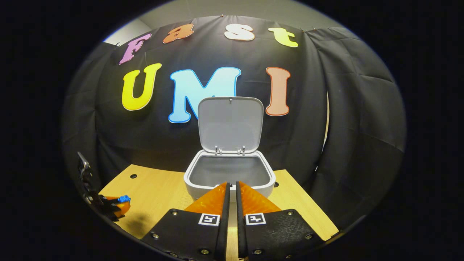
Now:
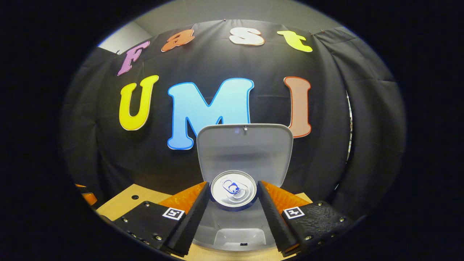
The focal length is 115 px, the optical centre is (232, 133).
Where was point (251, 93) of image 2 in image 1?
[238, 79]
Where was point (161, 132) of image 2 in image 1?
[161, 111]
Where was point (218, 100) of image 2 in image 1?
[211, 83]
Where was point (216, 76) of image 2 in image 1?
[211, 65]
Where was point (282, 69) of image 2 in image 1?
[266, 60]
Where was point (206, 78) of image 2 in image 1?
[202, 66]
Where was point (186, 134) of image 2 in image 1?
[184, 110]
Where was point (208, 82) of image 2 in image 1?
[204, 69]
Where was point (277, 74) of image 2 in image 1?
[261, 65]
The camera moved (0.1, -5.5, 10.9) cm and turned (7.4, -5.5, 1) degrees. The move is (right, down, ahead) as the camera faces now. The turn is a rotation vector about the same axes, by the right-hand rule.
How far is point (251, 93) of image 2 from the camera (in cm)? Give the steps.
In image 1: (238, 79)
Lens distortion: too large to triangulate
Estimated depth ≈ 39.9 cm
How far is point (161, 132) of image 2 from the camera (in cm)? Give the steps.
In image 1: (161, 111)
Lens distortion: too large to triangulate
Estimated depth ≈ 42.5 cm
